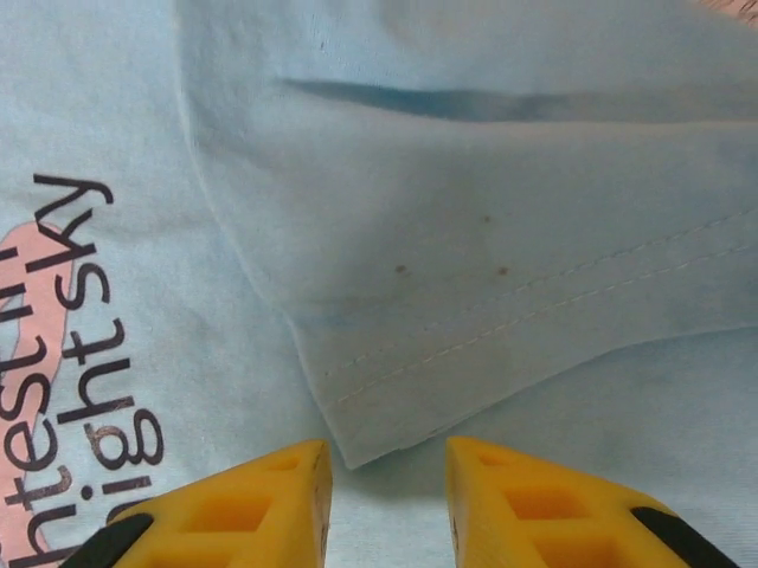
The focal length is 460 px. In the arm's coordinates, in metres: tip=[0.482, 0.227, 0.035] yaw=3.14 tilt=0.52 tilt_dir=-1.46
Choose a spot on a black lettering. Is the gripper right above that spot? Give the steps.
Black lettering: at (78, 350)
Where the gripper would land: (390, 448)
Gap right in the image ~ -0.074 m
Gap up in the image ~ 0.022 m
Image right, in the arm's axes = (cos(yaw), sin(yaw)) = (cos(3.14), sin(3.14)) = (-1.000, 0.002)
Image up, in the arm's axes = (-sin(yaw), cos(yaw)) = (-0.002, -1.000)
Move = gap right * image right + gap up * image up = -0.074 * (-1.000, 0.002) + 0.022 * (-0.002, -1.000) = (0.074, -0.022) m
Target = tip + move = (0.482, 0.227) + (0.074, -0.022) = (0.556, 0.205) m
Distance to move = sqrt(0.074**2 + (-0.022)**2) = 0.077 m
Lined up (within 0.02 m)? 0.077 >= 0.02, so no
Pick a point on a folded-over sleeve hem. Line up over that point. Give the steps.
Folded-over sleeve hem: at (391, 408)
Where the gripper would land: (390, 448)
Gap right in the image ~ 0.001 m
Gap up in the image ~ 0.009 m
Image right, in the arm's axes = (cos(yaw), sin(yaw)) = (cos(3.14), sin(3.14)) = (-1.000, 0.002)
Image up, in the arm's axes = (-sin(yaw), cos(yaw)) = (-0.002, -1.000)
Move = gap right * image right + gap up * image up = 0.001 * (-1.000, 0.002) + 0.009 * (-0.002, -1.000) = (-0.001, -0.009) m
Target = tip + move = (0.482, 0.227) + (-0.001, -0.009) = (0.481, 0.218) m
Distance to move = sqrt((-0.001)**2 + (-0.009)**2) = 0.009 m
Lined up to begin with (within 0.02 m)? 0.009 < 0.02, so yes
